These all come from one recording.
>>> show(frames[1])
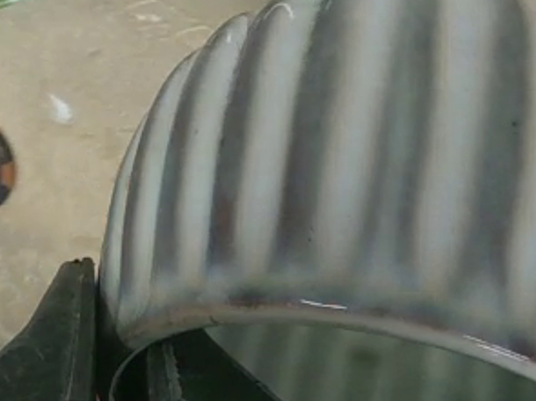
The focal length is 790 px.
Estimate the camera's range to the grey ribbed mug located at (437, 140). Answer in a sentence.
In this image, the depth of the grey ribbed mug located at (437, 140) is roughly 0.100 m.

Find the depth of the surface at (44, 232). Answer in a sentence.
The estimated depth of the surface at (44, 232) from the camera is 0.266 m.

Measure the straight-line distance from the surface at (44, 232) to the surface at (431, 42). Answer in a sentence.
A straight line from the surface at (44, 232) to the surface at (431, 42) would be 0.190 m long.

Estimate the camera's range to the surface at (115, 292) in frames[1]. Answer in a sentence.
The surface at (115, 292) in frames[1] lies at roughly 0.114 m from the camera.

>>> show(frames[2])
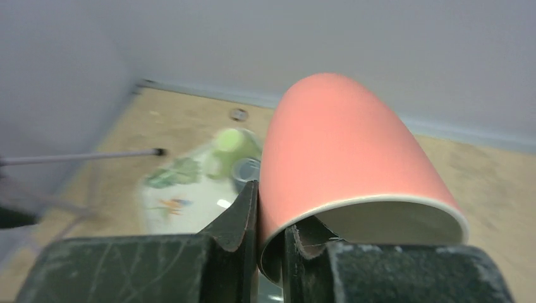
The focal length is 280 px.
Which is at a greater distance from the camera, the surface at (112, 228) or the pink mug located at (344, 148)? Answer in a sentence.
Between the surface at (112, 228) and the pink mug located at (344, 148), the more distant from the lens is the surface at (112, 228).

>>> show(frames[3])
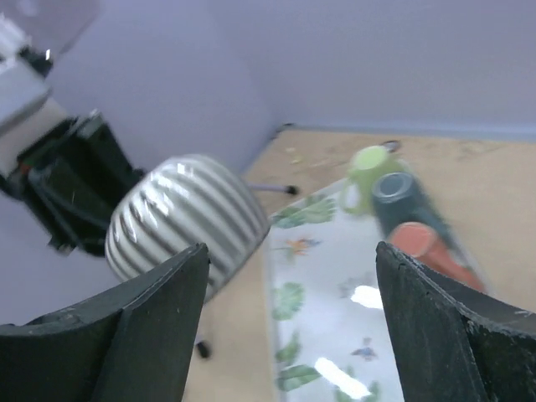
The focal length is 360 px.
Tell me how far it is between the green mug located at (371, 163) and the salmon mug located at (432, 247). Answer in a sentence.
Between the green mug located at (371, 163) and the salmon mug located at (432, 247), the distance is 0.187 m.

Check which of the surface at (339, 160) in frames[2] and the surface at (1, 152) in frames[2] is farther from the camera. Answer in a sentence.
Between the surface at (339, 160) in frames[2] and the surface at (1, 152) in frames[2], the object deeper in the scene is the surface at (1, 152) in frames[2].

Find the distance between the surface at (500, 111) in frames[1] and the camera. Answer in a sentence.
The z-distance from the camera to the surface at (500, 111) in frames[1] is 0.102 m.

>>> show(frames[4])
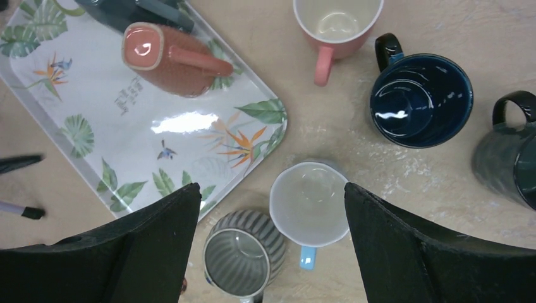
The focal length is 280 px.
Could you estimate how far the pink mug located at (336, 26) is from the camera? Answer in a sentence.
The distance between the lens and the pink mug located at (336, 26) is 0.345 m.

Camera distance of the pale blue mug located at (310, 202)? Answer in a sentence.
The pale blue mug located at (310, 202) lies at roughly 0.285 m from the camera.

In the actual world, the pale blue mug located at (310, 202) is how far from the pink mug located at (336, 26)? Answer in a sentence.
The actual distance between the pale blue mug located at (310, 202) and the pink mug located at (336, 26) is close to 0.224 m.

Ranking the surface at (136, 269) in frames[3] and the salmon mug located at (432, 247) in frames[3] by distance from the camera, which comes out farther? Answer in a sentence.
Of the surface at (136, 269) in frames[3] and the salmon mug located at (432, 247) in frames[3], the more remote from the camera is the salmon mug located at (432, 247) in frames[3].

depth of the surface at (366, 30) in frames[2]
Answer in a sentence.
Measured from the camera, the surface at (366, 30) in frames[2] is 0.478 m away.

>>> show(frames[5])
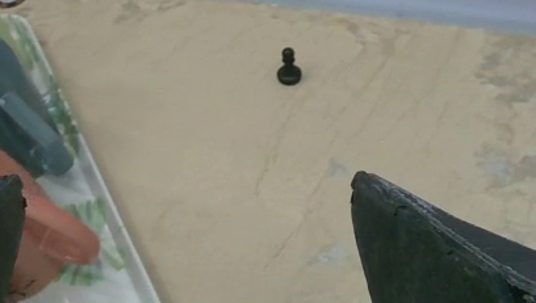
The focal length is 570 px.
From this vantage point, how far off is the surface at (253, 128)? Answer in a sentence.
The camera's distance to the surface at (253, 128) comes out to 0.464 m.

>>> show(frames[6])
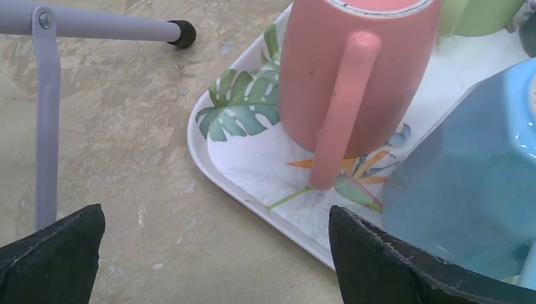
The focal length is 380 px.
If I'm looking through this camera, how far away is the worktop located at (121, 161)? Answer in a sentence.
The distance between the lens and the worktop located at (121, 161) is 0.245 m.

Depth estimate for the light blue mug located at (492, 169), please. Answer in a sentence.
Measured from the camera, the light blue mug located at (492, 169) is 0.139 m away.

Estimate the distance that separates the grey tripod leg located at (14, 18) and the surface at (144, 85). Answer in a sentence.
Measured in 3D, the distance from the grey tripod leg located at (14, 18) to the surface at (144, 85) is 0.137 m.

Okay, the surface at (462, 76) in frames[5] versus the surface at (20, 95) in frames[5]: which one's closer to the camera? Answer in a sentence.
Of the surface at (462, 76) in frames[5] and the surface at (20, 95) in frames[5], the shallower in depth is the surface at (20, 95) in frames[5].

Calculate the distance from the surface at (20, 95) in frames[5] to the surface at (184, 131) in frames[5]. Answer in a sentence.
distance from the surface at (20, 95) in frames[5] to the surface at (184, 131) in frames[5] is roughly 0.135 m

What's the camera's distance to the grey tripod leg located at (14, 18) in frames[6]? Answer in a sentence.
In camera coordinates, the grey tripod leg located at (14, 18) in frames[6] has a depth of 0.137 m.

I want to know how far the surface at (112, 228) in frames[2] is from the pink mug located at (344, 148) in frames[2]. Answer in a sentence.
The straight-line distance between the surface at (112, 228) in frames[2] and the pink mug located at (344, 148) in frames[2] is 0.658 m.

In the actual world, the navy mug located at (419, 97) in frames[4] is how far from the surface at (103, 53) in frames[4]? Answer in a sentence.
The distance of the navy mug located at (419, 97) in frames[4] from the surface at (103, 53) in frames[4] is about 0.452 m.

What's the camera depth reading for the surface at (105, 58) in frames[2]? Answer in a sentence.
The distance between the lens and the surface at (105, 58) in frames[2] is 0.776 m.

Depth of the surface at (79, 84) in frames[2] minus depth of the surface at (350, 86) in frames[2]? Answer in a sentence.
Measured from the camera, the surface at (79, 84) in frames[2] sits behind the surface at (350, 86) in frames[2] by 0.600 m.

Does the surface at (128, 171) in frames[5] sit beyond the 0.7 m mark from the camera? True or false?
false

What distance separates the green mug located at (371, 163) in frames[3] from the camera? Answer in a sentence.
The depth of the green mug located at (371, 163) in frames[3] is 0.553 m.

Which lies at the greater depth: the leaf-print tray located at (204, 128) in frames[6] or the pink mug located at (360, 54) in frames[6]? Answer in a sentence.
Between the leaf-print tray located at (204, 128) in frames[6] and the pink mug located at (360, 54) in frames[6], the one lying at greater depth is the leaf-print tray.

